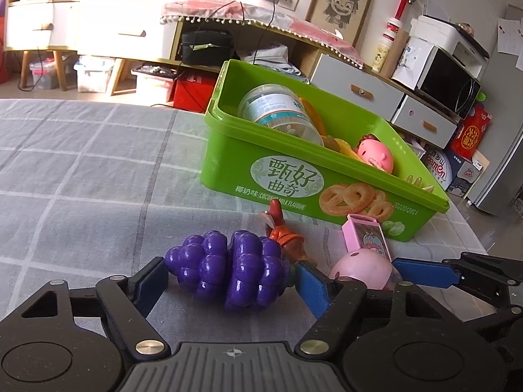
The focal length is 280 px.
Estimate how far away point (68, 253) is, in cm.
14.8
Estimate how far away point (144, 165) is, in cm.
22.9
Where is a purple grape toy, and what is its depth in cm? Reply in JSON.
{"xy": [248, 271], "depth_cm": 12.6}
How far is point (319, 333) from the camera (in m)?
0.07
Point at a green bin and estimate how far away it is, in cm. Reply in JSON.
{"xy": [254, 162], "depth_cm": 20.6}
